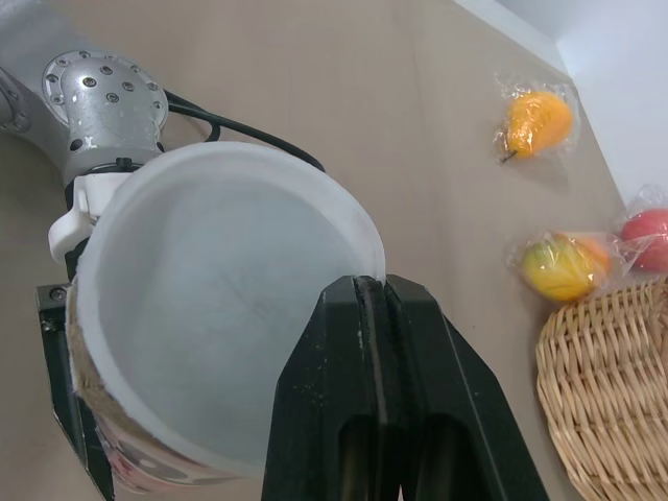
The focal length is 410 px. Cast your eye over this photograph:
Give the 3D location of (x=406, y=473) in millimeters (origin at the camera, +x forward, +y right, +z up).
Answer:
(63, 11, -34)

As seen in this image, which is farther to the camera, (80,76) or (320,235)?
(80,76)

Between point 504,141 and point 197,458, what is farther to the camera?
point 504,141

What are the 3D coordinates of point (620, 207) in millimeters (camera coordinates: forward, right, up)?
(595, 417, 66)

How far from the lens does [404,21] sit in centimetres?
51.5

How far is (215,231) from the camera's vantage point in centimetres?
10.3

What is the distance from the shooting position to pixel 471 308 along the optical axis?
0.344m

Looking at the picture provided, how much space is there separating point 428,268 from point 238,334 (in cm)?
25.9

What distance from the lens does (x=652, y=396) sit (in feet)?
0.882

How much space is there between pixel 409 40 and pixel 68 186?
44.0cm

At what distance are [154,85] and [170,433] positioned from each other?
0.673 ft

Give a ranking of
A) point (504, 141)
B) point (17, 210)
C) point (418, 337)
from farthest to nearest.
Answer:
point (504, 141), point (17, 210), point (418, 337)

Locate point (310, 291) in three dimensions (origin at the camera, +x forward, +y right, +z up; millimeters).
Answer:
(109, -7, -10)

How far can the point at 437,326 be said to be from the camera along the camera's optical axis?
0.233 ft

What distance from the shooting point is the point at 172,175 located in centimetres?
9.1

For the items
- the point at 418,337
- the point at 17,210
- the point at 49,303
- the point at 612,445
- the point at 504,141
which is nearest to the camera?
the point at 418,337

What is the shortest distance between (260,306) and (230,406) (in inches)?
0.98

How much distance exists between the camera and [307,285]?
0.357ft

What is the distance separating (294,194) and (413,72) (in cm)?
42.0

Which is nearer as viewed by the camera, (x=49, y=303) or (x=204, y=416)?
(x=204, y=416)

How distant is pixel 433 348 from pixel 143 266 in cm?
6.4

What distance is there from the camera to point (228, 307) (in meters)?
0.102

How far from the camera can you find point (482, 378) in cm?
6.5
